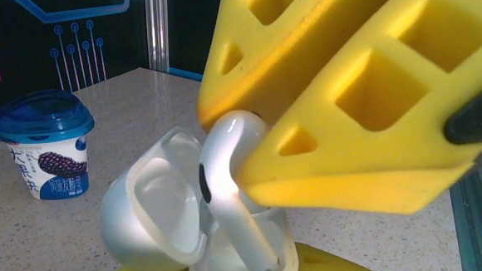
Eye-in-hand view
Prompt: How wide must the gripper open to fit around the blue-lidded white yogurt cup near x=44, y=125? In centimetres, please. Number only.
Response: 9.6

